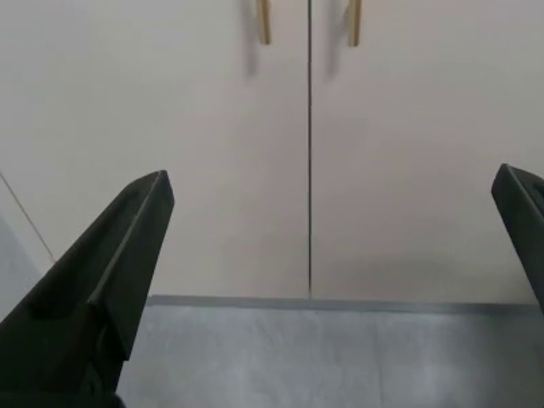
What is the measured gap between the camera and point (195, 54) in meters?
0.42

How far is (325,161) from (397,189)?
0.10 meters

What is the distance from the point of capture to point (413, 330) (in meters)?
0.77

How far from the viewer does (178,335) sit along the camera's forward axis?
0.79 m

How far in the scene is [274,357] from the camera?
29.95 inches

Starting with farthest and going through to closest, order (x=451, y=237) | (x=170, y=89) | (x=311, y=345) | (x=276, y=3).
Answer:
1. (x=311, y=345)
2. (x=451, y=237)
3. (x=170, y=89)
4. (x=276, y=3)

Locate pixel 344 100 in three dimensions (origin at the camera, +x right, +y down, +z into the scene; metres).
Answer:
(0.074, -0.104, 0.441)

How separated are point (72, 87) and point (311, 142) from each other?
0.812 ft

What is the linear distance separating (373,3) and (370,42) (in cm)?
3.5

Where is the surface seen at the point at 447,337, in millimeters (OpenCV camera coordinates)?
(310, 235, 760)

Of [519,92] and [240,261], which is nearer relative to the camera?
[519,92]

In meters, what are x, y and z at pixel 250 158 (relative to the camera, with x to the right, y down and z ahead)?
(-0.023, -0.051, 0.500)

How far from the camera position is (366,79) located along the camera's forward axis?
0.42 m

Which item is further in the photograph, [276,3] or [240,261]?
[240,261]

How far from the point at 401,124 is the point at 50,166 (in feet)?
1.31

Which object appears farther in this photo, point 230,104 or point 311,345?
point 311,345

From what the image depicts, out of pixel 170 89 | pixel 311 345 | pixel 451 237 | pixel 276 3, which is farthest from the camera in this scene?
pixel 311 345

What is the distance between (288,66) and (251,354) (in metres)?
0.52

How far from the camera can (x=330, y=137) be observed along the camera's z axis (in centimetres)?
47.3

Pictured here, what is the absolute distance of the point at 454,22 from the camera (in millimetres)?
379

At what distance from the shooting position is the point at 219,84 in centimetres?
43.8

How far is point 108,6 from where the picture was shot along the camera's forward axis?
1.286 feet

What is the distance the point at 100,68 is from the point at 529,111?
432 mm
